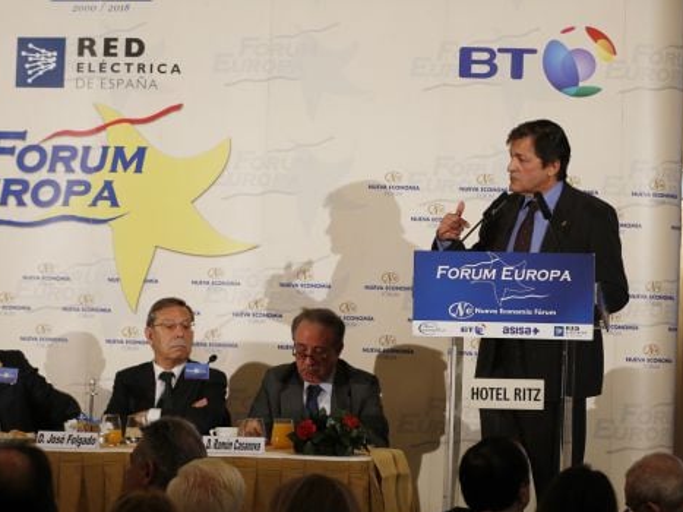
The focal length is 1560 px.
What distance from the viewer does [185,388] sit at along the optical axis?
25.5ft

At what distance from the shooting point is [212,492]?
3814 mm

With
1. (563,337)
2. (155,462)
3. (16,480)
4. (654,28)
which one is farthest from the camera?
(654,28)

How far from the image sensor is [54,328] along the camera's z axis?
8.90 meters

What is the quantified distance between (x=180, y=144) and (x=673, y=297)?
9.51 feet

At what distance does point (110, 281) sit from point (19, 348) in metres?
0.65

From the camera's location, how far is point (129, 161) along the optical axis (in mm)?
8984

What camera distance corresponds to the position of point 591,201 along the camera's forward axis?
26.6ft

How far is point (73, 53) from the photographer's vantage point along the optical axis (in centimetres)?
903

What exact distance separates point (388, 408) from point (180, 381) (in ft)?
4.49

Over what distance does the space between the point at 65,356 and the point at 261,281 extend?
120 centimetres

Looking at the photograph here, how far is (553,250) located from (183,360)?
1.97 meters

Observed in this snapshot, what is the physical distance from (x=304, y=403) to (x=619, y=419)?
1.85 metres

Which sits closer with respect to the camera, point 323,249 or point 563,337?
point 563,337

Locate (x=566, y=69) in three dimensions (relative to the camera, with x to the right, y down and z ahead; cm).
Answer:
(125, -103, 863)

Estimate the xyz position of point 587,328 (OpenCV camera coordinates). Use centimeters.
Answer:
(103, 30, 651)

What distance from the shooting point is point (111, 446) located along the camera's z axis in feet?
22.0

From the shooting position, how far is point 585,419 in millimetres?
8258

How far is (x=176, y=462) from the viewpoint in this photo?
4.93 m

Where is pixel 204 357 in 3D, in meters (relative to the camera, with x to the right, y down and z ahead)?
(-0.77, 0.57, 8.77)

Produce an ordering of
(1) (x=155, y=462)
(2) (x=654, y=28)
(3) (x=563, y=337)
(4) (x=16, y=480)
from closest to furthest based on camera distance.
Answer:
1. (4) (x=16, y=480)
2. (1) (x=155, y=462)
3. (3) (x=563, y=337)
4. (2) (x=654, y=28)

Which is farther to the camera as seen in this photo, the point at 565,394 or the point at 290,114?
the point at 290,114

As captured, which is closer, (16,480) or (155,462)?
(16,480)
